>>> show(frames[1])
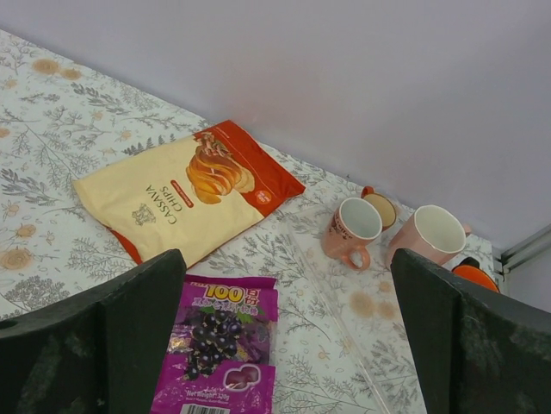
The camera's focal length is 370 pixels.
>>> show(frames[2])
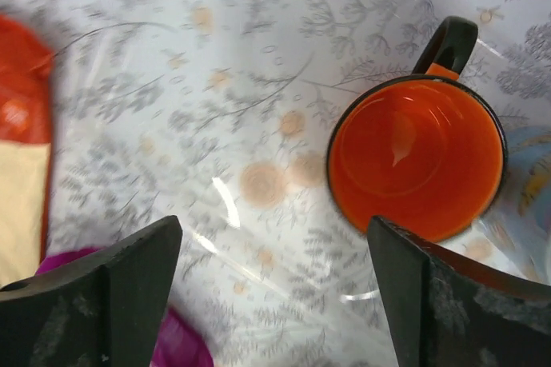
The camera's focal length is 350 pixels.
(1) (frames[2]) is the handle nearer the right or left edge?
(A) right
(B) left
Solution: (A)
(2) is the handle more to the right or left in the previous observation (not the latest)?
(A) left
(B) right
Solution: (B)
